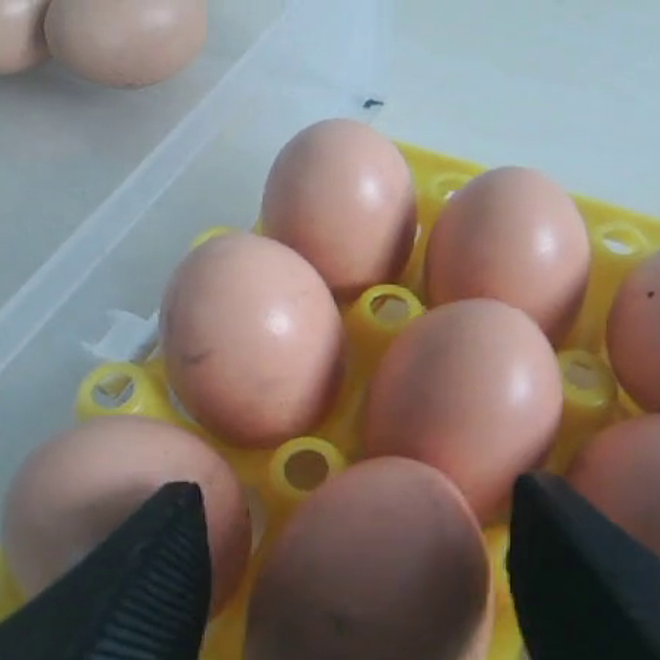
1. Along the approach direction, how far is the tray at column 306, row 467 past the fingertips?
Approximately 3.1 centimeters.
2. Could you tell me how far to the left or right the tray at column 306, row 467 is from the fingers?
For the tray at column 306, row 467: 1.0 centimeters left.
